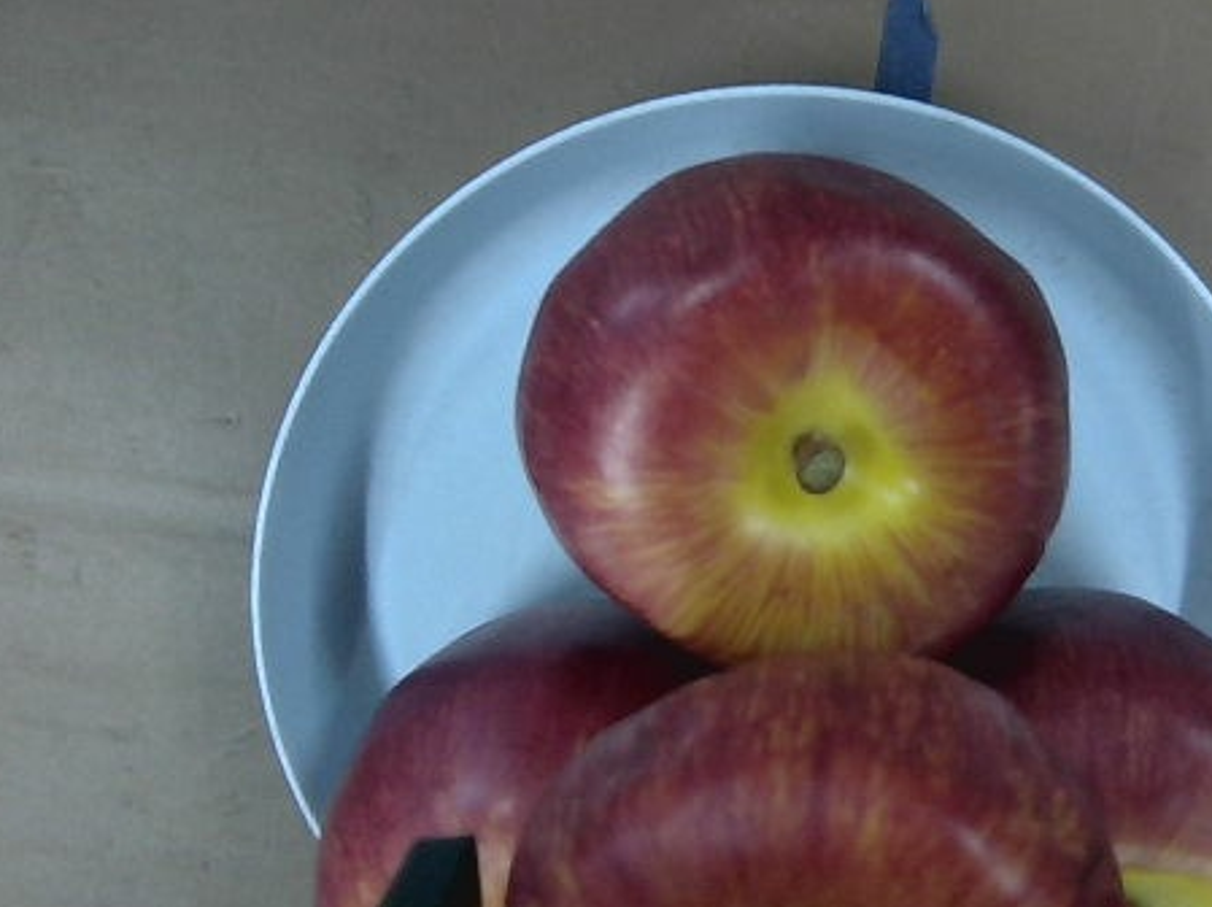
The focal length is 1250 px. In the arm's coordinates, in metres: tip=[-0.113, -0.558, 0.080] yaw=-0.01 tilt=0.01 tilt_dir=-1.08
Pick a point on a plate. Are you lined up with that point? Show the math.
Plate: pixel (411, 492)
Going straight down, the gripper lands at: (828, 668)
Error right in the image ≈ -0.074 m
Error up in the image ≈ 0.037 m
Image right, in the arm's axes = (cos(yaw), sin(yaw)) = (cos(-0.01), sin(-0.01)) = (1.000, -0.010)
Image up, in the arm's axes = (-sin(yaw), cos(yaw)) = (0.010, 1.000)
Move = error right · image right + error up · image up = -0.074 · (1.000, -0.010) + 0.037 · (0.010, 1.000) = (-0.074, 0.038) m
Target = tip + move = (-0.113, -0.558) + (-0.074, 0.038) = (-0.187, -0.520) m
Length of the move = √((-0.074)² + 0.038²) = 0.083 m
Lined up (within 0.02 m)? 0.083 ≥ 0.02, so no
